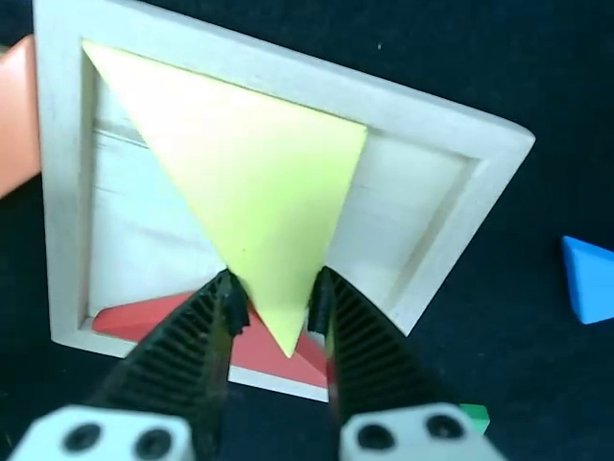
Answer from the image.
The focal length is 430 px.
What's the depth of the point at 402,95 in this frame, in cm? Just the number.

10

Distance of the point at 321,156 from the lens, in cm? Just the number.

11

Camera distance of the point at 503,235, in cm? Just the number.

13

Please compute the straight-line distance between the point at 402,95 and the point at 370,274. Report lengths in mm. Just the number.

62

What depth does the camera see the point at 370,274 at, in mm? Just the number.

145

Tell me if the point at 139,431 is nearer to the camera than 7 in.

yes

